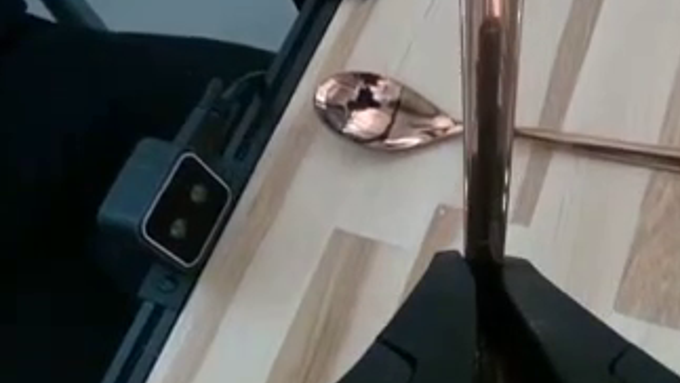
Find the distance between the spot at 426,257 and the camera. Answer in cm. 31.0
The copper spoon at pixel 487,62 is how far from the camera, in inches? 3.9
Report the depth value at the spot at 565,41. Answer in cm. 33.8
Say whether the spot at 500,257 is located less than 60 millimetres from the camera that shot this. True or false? false
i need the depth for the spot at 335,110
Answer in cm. 33.7
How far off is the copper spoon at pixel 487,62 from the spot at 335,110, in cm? 24.0
